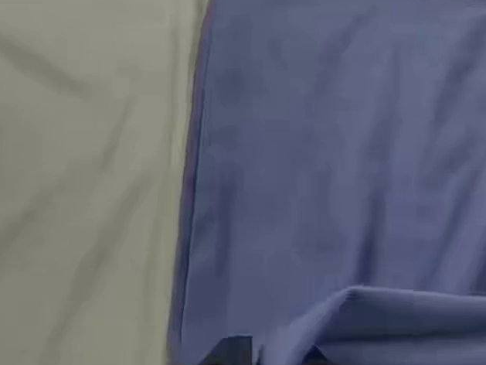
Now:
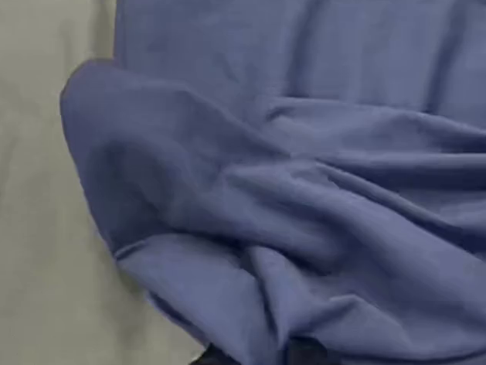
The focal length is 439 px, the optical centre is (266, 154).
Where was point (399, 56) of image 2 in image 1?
[432, 67]
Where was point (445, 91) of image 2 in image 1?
[466, 96]
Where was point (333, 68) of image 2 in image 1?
[379, 72]
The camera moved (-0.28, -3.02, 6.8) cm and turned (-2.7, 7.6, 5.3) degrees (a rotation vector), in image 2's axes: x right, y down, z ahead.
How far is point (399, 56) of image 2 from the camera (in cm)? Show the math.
Same point in image 1: (432, 67)
Lens distortion: too large to triangulate
Estimated depth ~ 23.7 cm
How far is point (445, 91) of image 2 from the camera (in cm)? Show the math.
Same point in image 1: (466, 96)
Lens distortion: too large to triangulate
Estimated depth ~ 22.3 cm
